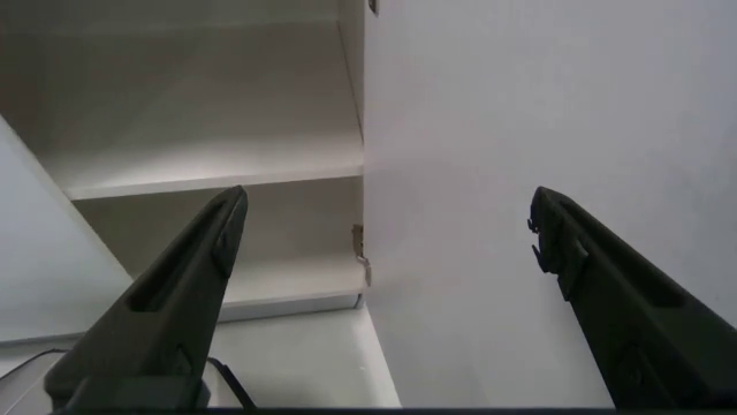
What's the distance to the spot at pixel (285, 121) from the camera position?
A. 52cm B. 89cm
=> A
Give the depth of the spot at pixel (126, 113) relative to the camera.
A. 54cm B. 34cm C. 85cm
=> A
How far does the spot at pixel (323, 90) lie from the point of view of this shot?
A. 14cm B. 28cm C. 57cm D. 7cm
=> C
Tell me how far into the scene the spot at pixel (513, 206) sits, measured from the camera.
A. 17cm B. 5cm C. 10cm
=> A
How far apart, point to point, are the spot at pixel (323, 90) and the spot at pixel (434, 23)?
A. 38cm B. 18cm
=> A
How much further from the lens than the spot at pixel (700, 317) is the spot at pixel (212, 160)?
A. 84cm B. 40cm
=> B
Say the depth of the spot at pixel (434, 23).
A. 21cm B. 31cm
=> A
